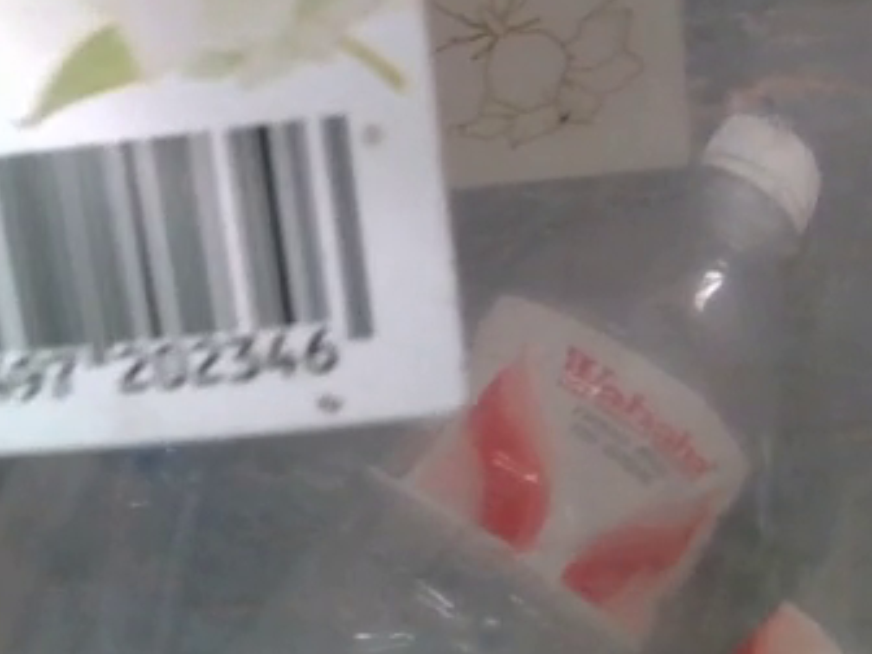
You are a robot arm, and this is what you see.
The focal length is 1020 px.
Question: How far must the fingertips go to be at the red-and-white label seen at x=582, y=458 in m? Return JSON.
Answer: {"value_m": 0.105}

